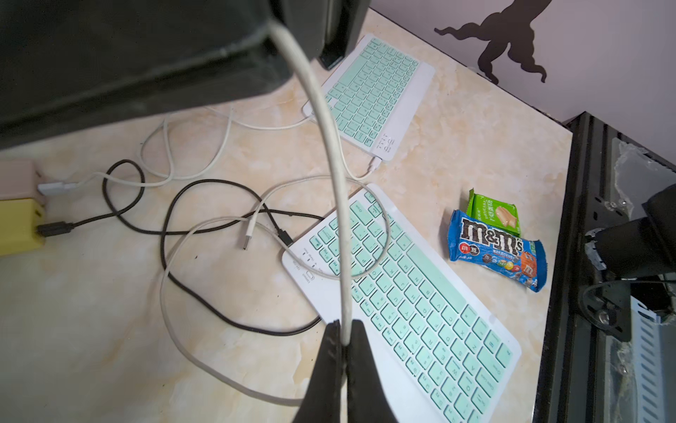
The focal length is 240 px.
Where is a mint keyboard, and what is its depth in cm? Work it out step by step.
Pixel: (362, 99)
Opposite edges: (342, 75), (394, 105)
Size in the image = sqrt((394 - 342)^2 + (105 - 75)^2) = 60 px
Real size ≈ 10.1 cm
Distance = focal length * real size / size in the image = 240 * 10.1 / 60 = 40.4 cm
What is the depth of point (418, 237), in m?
0.295
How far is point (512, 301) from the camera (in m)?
0.290
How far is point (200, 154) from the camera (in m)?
0.293
